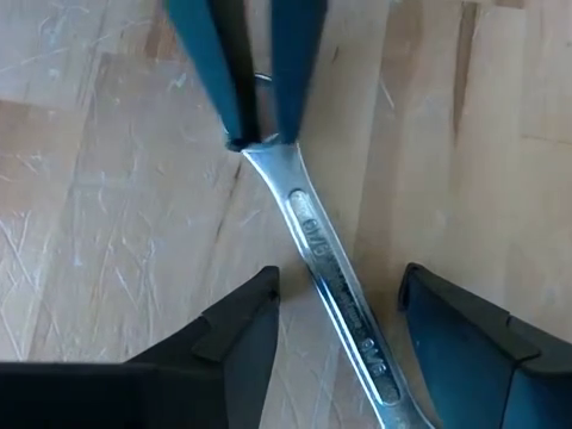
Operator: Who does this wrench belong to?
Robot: The photo can't tell us who owns the wrench.
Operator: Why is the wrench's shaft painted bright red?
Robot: The shaft isn't red; it is shiny silver metal.
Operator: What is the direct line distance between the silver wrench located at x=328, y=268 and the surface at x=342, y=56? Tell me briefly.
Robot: About 62 mm, straight-line.
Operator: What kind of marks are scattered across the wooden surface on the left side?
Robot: thin, pale scratches
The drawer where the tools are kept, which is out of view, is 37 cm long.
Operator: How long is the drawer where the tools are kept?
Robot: The drawer is 37 cm long.
